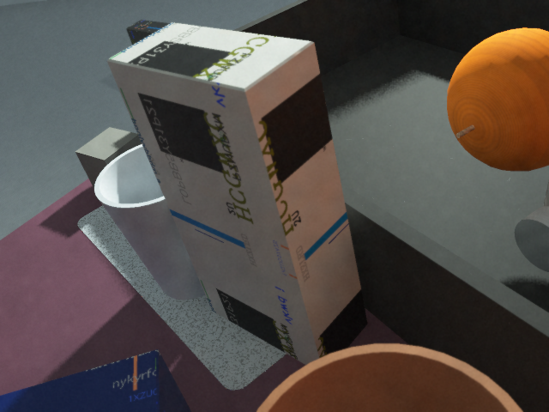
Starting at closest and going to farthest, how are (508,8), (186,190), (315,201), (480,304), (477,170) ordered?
1. (480,304)
2. (315,201)
3. (186,190)
4. (477,170)
5. (508,8)

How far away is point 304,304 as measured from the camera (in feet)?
0.877

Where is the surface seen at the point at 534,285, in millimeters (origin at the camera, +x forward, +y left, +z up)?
(311, -136, -41)

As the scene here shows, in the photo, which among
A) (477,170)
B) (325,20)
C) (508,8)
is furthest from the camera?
(325,20)

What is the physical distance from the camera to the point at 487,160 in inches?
11.82

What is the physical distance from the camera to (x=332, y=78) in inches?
21.45

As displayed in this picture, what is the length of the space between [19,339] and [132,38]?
1.597m

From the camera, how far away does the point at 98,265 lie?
411mm

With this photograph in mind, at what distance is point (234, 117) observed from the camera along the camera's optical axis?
8.50 inches

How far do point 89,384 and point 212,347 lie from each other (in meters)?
0.103

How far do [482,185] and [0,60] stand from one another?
290.3cm

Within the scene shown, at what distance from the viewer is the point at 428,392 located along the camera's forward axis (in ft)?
0.576

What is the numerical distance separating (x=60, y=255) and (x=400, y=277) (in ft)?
0.865

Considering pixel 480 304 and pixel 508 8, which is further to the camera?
pixel 508 8

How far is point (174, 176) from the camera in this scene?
27.8 centimetres

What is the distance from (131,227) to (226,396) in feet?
0.335

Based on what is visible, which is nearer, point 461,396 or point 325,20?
point 461,396

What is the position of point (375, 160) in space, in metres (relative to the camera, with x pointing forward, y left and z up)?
(0.429, -0.073, 0.032)

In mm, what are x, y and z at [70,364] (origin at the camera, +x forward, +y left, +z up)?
(344, 118, -92)

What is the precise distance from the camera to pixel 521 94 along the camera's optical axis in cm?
27.0

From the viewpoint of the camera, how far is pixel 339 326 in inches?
11.66
